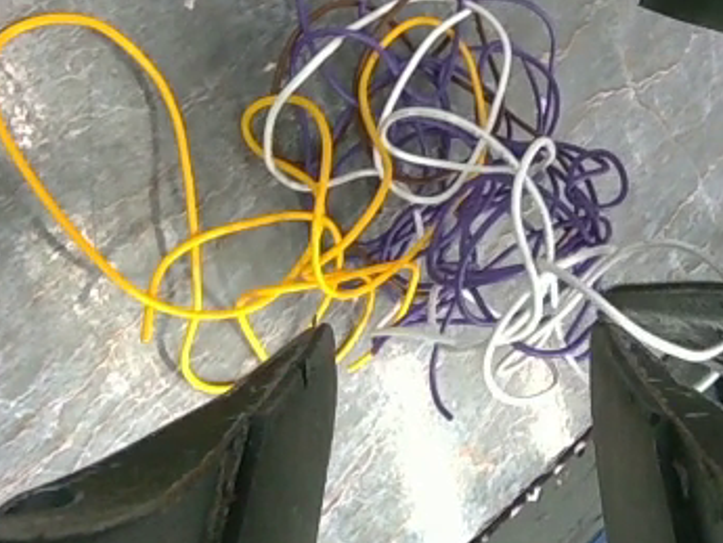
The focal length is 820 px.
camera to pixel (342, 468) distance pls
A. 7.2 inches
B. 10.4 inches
B. 10.4 inches

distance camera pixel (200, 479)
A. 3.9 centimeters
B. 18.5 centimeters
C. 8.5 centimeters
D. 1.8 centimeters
C. 8.5 centimeters

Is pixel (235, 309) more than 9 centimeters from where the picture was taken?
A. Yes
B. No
A. Yes

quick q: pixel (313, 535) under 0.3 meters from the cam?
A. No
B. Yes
B. Yes

